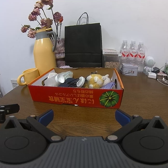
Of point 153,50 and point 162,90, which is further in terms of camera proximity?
point 153,50

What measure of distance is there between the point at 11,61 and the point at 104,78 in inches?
48.49

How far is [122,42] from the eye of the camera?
616 millimetres

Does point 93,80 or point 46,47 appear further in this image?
point 46,47

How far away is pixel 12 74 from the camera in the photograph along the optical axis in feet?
3.413

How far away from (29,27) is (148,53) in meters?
0.946

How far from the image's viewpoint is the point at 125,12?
512 mm

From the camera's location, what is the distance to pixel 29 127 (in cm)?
7.4

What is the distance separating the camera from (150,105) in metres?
0.283

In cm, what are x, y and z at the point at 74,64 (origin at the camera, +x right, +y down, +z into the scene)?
(-6.6, -13.6, 66.3)

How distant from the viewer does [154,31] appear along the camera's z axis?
502 mm

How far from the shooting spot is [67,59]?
664 mm

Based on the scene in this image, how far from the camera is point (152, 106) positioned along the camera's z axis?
0.900ft

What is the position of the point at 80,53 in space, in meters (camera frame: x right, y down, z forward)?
(-0.023, -0.203, 0.622)

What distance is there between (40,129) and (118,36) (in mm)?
719

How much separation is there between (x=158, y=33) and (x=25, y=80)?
977 mm

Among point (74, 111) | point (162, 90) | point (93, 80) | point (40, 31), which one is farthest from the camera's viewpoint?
point (40, 31)

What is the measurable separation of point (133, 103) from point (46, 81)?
0.344m

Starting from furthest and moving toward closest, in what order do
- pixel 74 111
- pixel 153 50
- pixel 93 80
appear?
1. pixel 153 50
2. pixel 93 80
3. pixel 74 111

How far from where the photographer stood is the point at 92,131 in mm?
218

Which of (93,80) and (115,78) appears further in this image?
(115,78)

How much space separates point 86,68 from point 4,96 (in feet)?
1.542

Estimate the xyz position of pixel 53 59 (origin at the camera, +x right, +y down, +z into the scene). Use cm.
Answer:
(-19.1, -15.1, 56.7)
